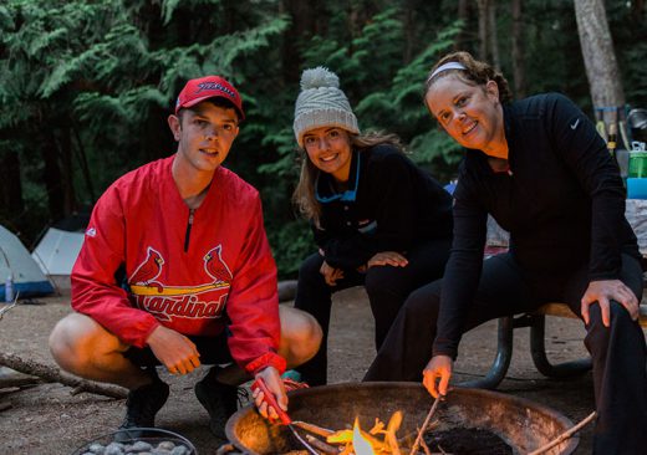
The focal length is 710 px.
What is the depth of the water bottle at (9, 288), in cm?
676.2
